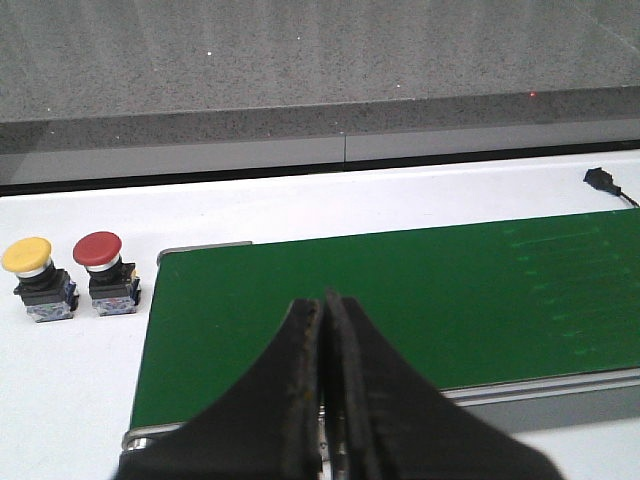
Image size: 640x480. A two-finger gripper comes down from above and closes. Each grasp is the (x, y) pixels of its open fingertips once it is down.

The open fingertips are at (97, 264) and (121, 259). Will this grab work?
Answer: No

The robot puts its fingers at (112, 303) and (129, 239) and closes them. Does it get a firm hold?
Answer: Yes

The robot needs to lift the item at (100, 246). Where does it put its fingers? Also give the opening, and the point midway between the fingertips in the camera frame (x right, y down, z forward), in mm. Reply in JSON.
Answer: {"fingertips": [[73, 271], [141, 270]], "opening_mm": 59, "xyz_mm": [-187, 46, 434]}

